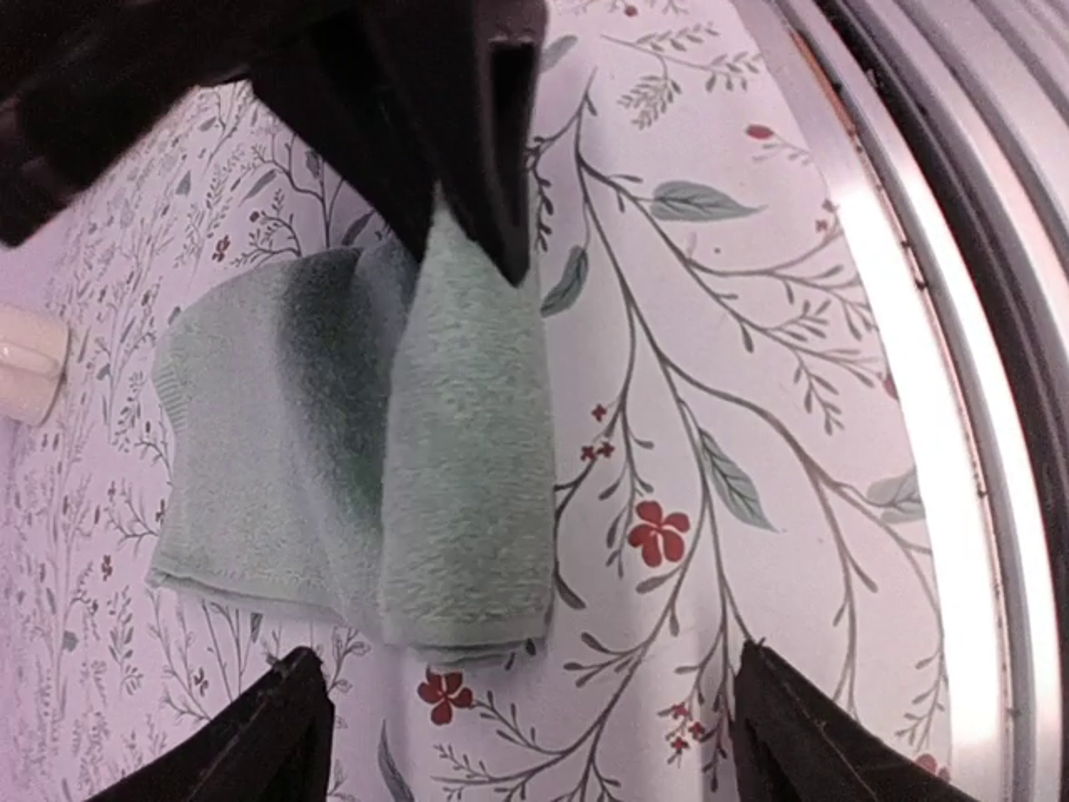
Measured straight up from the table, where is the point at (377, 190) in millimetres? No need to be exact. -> 60
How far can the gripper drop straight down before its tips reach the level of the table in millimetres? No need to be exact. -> 44
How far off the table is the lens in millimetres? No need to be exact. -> 138
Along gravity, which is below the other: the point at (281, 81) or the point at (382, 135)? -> point at (382, 135)
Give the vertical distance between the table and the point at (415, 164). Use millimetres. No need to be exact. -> 60
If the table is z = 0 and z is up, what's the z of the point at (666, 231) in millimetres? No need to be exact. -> 0
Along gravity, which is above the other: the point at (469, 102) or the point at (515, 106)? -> point at (469, 102)
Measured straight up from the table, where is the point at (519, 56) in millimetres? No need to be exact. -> 50
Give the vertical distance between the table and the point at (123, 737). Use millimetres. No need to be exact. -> 0
